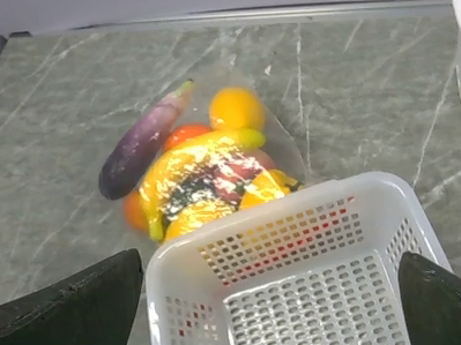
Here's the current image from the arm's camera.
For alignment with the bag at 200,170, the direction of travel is left.
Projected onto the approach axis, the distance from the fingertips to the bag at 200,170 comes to ten inches.
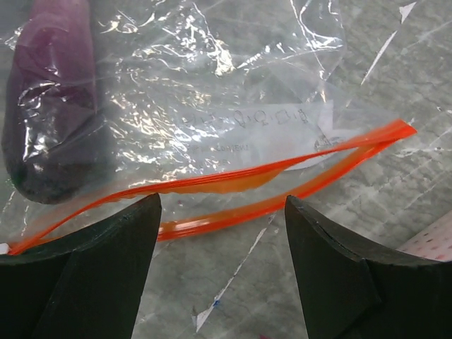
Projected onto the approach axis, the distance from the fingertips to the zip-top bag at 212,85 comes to four inches.
